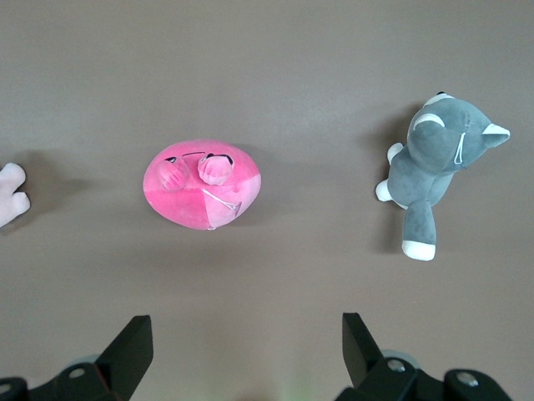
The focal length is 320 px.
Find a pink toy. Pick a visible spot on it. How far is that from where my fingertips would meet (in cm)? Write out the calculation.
Where the fingertips would meet: pixel (247, 319), depth ≈ 16.4 cm
Pink toy: pixel (201, 183), depth ≈ 46.4 cm
Ahead = object depth − fingertip depth = 46.4 − 16.4 = 30.0 cm
Right of the fingertips ≈ -8.6 cm
Down from the fingertips ≈ -8.6 cm
Total distance = √(ahead² + right² + down²) = √(30.0² + (-8.6)² + (-8.6)²) = 32.4 cm
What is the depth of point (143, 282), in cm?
64.3
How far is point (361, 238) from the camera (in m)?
0.634
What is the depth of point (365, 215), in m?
0.627
